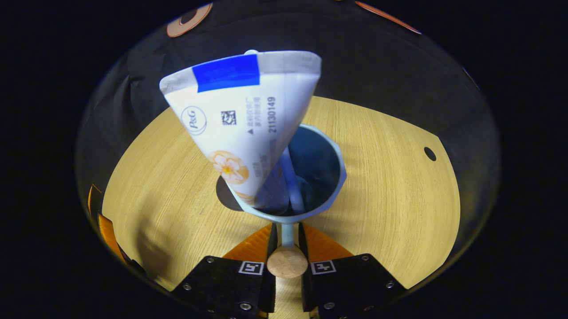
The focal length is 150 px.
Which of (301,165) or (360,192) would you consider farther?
(360,192)

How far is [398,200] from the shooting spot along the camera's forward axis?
165 mm

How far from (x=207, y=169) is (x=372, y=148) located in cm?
29.9

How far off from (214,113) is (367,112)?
387 millimetres

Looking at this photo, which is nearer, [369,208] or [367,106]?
[369,208]

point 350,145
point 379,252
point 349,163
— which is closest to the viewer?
point 379,252

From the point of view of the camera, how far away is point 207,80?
29mm

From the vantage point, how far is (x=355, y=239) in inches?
5.58

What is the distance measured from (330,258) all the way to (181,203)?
0.730 ft

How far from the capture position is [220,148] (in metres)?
0.044

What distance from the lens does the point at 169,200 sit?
17.9cm

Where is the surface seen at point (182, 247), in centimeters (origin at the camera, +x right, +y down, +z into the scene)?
(-15.0, 13.9, 13.1)

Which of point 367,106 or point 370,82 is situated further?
point 367,106

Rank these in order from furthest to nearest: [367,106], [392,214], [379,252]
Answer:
1. [367,106]
2. [392,214]
3. [379,252]

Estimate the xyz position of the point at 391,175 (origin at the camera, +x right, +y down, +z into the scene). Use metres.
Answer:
(0.182, 0.023, 0.194)

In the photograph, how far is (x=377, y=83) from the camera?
0.245 metres

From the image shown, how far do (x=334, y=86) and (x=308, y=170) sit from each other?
321 mm

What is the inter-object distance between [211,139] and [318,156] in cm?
8.6

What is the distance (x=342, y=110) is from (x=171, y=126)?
491mm

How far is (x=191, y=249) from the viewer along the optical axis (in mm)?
132

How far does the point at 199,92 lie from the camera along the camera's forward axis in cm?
3.1

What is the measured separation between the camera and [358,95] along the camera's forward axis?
1.036 ft

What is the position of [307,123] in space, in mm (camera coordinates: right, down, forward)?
(46, -92, 280)
